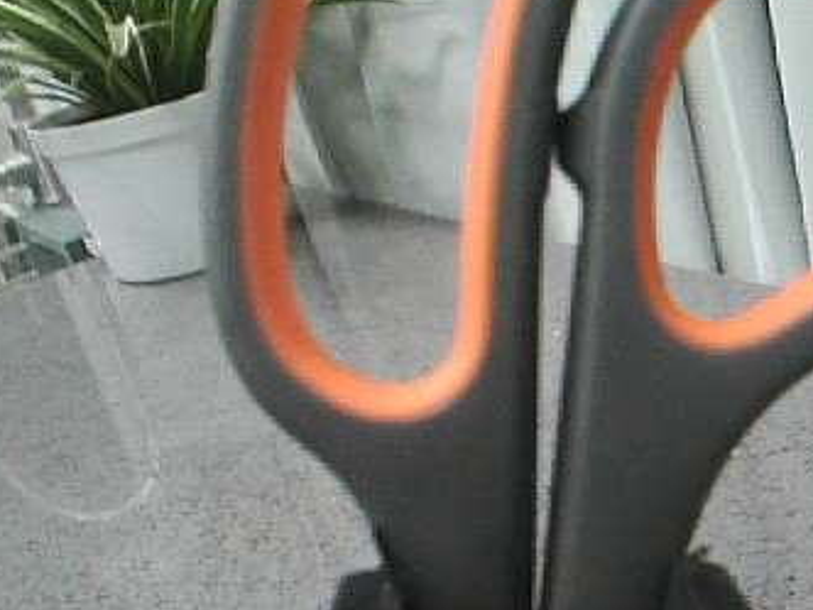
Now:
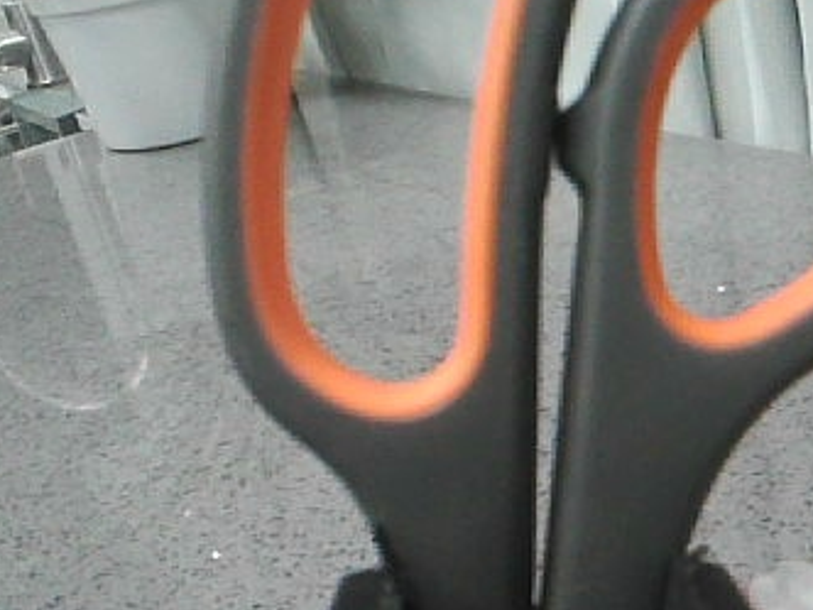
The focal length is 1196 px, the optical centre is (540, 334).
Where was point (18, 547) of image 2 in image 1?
out of view
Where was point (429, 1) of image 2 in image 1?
[431, 130]
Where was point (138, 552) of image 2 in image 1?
out of view
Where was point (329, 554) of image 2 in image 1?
out of view
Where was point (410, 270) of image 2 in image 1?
hidden
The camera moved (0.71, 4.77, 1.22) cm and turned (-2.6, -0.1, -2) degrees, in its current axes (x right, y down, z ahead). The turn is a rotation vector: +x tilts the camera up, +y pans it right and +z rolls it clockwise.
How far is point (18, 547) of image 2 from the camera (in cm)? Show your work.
Match in image 1: out of view, so can't triangulate
Depth by eye ≈ 40.6 cm
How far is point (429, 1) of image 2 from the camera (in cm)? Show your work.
Match in image 1: (431, 130)
Lens distortion: small
Corrected for the turn = (431, 130) rotated by (2.6, 0.1, 2) degrees = (440, 70)
Parallax in y = 70 − 1 = 69 px
Pixels from centre = 70 − 334 = -264 px
Depth = (focal length × move down − pixels from centre × move ahead) ÷ parallax = (1196 × 4.77 − (-264) × 1.22) ÷ 69 = (5704.92 − (-322.08)) ÷ 69 = 6027 ÷ 69 = 87.3 cm
